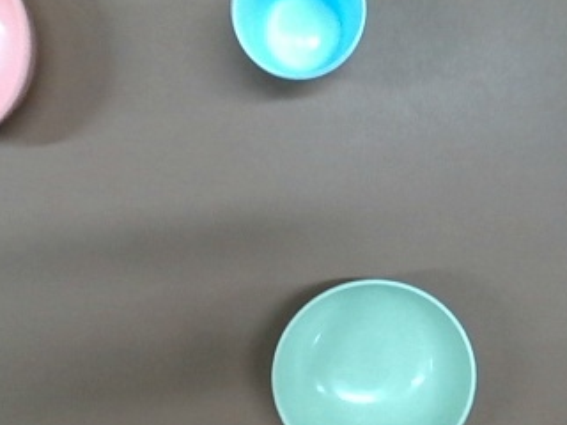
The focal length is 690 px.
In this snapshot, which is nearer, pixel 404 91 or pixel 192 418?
pixel 404 91

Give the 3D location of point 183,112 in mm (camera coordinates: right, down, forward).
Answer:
(-70, -69, 486)

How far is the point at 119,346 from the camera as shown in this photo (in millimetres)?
506

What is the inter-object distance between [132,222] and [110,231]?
17mm

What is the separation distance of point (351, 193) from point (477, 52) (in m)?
0.13

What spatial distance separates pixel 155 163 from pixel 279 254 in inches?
4.28

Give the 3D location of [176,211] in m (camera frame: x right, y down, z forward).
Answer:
(-0.076, 0.000, 0.494)

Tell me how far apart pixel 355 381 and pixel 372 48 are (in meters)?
0.24

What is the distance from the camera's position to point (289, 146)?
0.48 m

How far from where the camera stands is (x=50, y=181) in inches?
19.51

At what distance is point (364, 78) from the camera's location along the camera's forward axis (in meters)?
0.48

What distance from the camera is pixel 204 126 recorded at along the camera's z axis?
486mm

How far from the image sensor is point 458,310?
492 millimetres

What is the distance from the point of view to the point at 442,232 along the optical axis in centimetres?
48.6

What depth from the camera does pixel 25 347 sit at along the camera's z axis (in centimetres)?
51.0

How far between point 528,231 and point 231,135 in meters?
0.22

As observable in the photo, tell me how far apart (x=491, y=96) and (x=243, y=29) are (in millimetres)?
175

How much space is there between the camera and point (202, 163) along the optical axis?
489mm

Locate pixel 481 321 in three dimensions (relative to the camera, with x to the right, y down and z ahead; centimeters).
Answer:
(14.4, 7.9, 49.1)

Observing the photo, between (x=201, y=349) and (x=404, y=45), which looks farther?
(x=201, y=349)
